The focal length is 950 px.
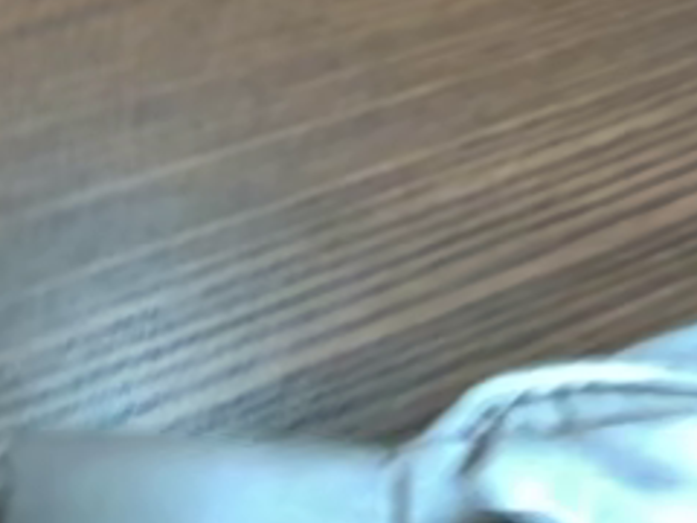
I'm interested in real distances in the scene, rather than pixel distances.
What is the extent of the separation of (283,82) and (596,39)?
0.266ft

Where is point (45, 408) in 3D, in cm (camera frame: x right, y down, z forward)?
(-5.3, 2.6, 16.0)

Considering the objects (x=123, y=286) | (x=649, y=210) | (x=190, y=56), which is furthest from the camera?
(x=649, y=210)

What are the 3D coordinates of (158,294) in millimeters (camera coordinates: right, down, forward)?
(-36, 6, 175)

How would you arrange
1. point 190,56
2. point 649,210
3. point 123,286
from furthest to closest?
point 649,210 → point 190,56 → point 123,286

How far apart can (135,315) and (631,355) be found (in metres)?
0.102

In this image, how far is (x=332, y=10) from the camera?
0.686 feet

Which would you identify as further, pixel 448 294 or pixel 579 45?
pixel 579 45

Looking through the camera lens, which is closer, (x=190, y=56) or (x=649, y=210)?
(x=190, y=56)

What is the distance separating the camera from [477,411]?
18.8cm

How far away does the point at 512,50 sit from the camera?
22.4 centimetres

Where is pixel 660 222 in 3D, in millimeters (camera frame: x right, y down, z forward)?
(67, -9, 224)

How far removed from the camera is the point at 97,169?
6.98 inches

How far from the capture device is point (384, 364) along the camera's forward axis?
18.8cm

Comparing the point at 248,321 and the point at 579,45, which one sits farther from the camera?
the point at 579,45

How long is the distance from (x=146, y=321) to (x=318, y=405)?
0.036 metres

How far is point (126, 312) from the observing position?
17.1 centimetres

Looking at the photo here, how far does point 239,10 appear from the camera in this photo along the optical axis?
200 mm

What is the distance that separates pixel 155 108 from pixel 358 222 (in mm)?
47

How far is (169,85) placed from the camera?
0.619 feet

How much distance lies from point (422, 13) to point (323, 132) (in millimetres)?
41

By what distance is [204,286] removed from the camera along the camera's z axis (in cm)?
17.9
